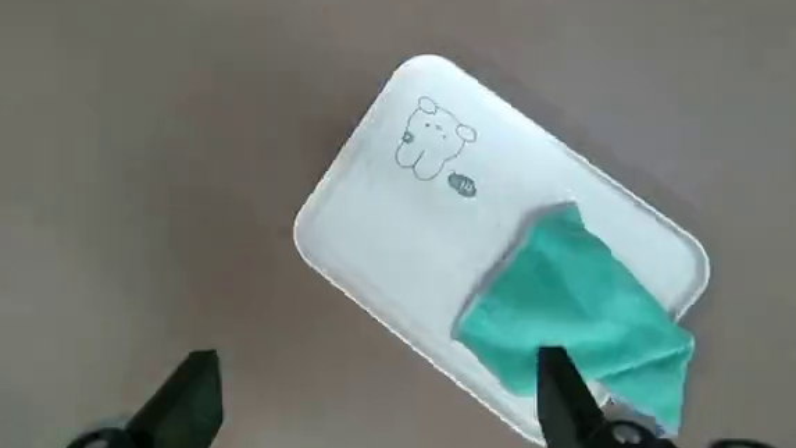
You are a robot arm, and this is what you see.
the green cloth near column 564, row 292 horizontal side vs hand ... right
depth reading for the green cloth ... 0.416 m
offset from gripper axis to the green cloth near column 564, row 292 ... right: 0.125 m, down: 0.076 m
